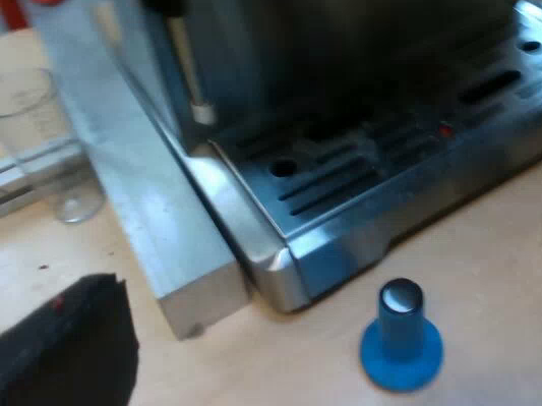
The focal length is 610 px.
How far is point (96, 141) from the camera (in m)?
0.47
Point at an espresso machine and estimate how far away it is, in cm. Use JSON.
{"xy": [344, 75], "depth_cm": 47.9}
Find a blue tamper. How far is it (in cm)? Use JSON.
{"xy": [401, 350], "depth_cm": 34.8}
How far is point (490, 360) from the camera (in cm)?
37.2
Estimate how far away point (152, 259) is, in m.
0.38
